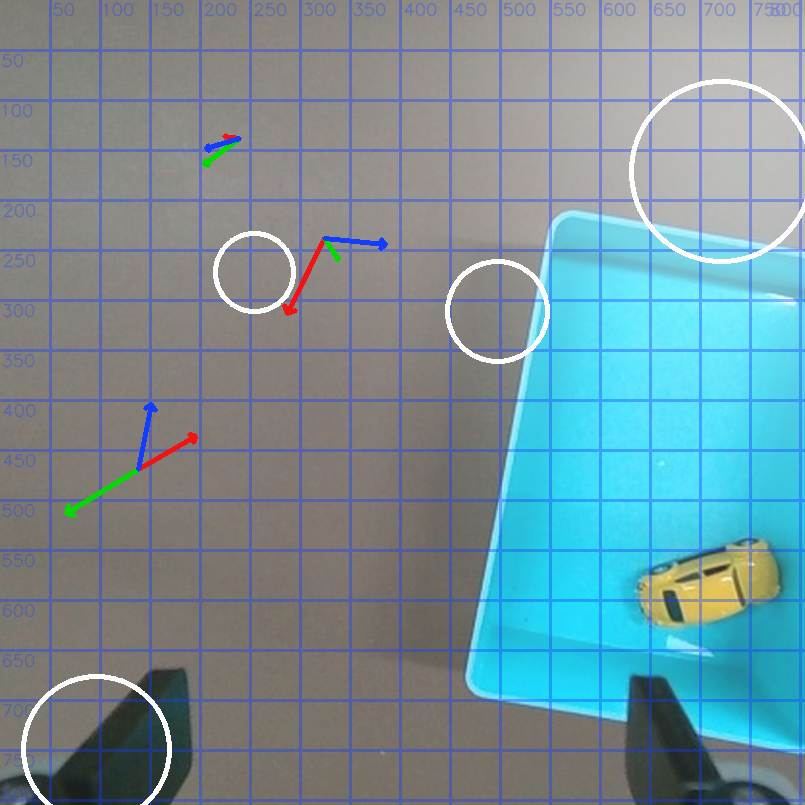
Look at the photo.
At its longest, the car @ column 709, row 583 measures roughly 0.105 metres.
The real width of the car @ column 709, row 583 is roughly 0.048 metres.
